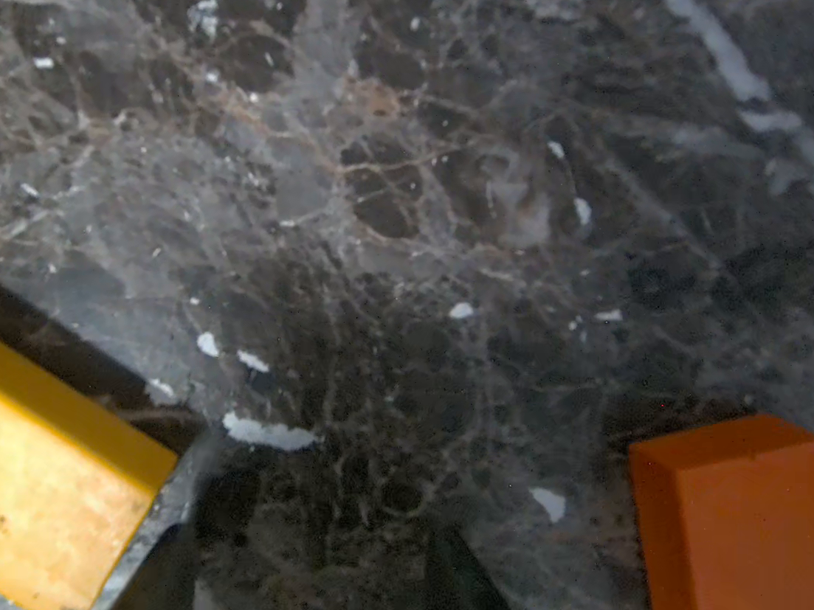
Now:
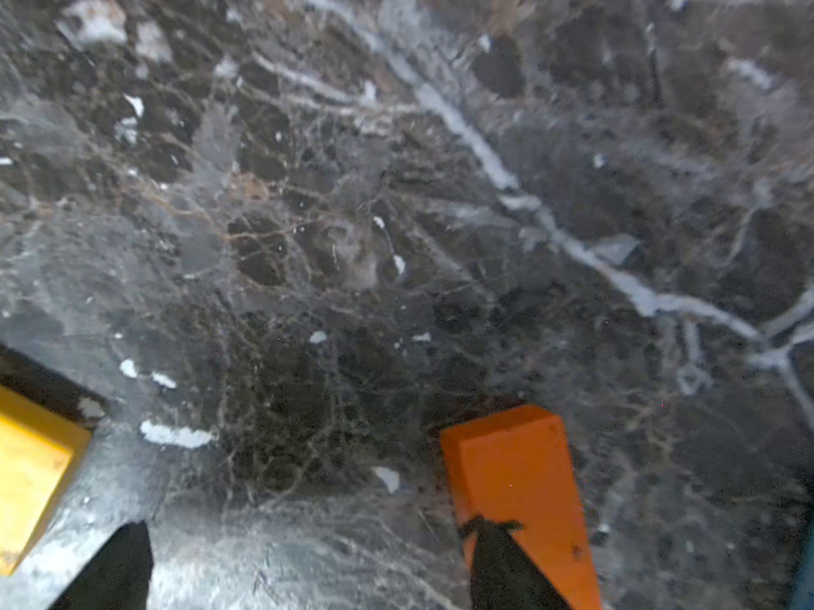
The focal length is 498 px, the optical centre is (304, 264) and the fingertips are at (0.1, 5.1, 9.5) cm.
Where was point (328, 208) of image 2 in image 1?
[483, 128]
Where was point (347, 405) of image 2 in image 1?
[499, 404]
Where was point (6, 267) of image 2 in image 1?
[50, 207]
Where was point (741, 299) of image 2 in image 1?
out of view
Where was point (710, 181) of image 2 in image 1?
out of view
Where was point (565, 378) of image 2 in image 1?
out of view
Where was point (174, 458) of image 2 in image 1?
[266, 462]
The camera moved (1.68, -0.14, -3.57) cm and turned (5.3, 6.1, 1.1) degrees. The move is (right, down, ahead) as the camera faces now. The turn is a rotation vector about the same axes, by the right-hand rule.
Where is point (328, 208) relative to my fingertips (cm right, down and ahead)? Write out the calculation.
In image 1: (483, 128)
Lens distortion: small
Without the rotation = (483, 128) rotated by (-5.3, -6.1, -1.1) degrees = (420, 177)
Shift in x = 420 − 328 = 92 px
Pixels from centre = 420 − 304 = 116 px
Depth = (focal length × move right − pixels from centre × move ahead) / shift = (498 × 1.68 − 116 × (-3.57)) / 92 = (836.64 − (-414.12)) / 92 = 1250.76 / 92 = 13.6 cm
Right of the camera = (x − centre x) × depth / focal length = (328 − 304) × 13.6 / 498 = 0.7 cm
Down from the camera = (y − centre y) × depth / focal length = (208 − 264) × 13.6 / 498 = -1.5 cm
From the fingertips = (right, down, depth) − fingertips = (0.7, -1.5, 13.6) − (0.1, 5.1, 9.5) = (0.6, -6.6, 4.1) cm
Between the fingers? no
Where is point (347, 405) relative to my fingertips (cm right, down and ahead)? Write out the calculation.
In image 1: (499, 404)
Lens distortion: small
Without the rotation = (499, 404) rotated by (-5.3, -6.1, -1.1) degrees = (448, 446)
Shift in x = 448 − 347 = 101 px
Pixels from centre = 448 − 304 = 144 px
Depth = (focal length × move right − pixels from centre × move ahead) / shift = (498 × 1.68 − 144 × (-3.57)) / 101 = (836.64 − (-514.08)) / 101 = 1350.72 / 101 = 13.4 cm
Right of the camera ≈ 1.2 cm
Down from the camera ≈ 3.5 cm
From the fingertips = (right, down, depth) − fingertips = (1.2, 3.5, 13.4) − (0.1, 5.1, 9.5) = (1.1, -1.6, 3.9) cm
Between the fingers? no
